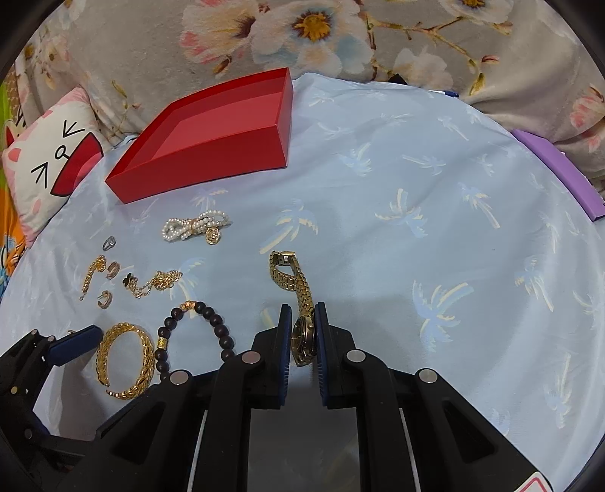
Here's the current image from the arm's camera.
What's the depth to the gold watch at column 305, row 301? Measure in mm. Return JSON. -> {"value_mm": 130}
What's the depth to the light blue palm-print cloth at column 434, row 235? Measure in mm. Return JSON. -> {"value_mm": 152}
What's the depth to the spot at column 164, row 410? Measure in mm. Return JSON. -> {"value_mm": 48}
What's the depth to the spot at column 408, row 258? Measure in mm. Return JSON. -> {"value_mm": 143}
